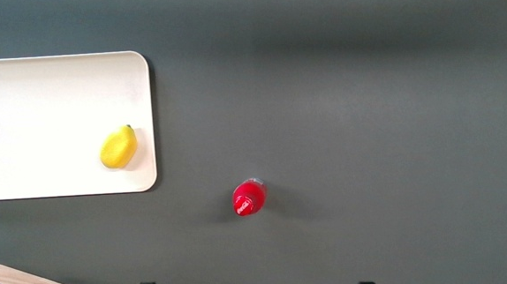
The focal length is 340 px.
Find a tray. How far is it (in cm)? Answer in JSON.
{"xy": [56, 107], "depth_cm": 64.3}
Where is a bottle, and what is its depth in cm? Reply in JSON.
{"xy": [248, 198], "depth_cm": 53.5}
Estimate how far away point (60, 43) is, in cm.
64.1
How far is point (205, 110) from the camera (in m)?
0.650
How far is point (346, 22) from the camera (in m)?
0.647
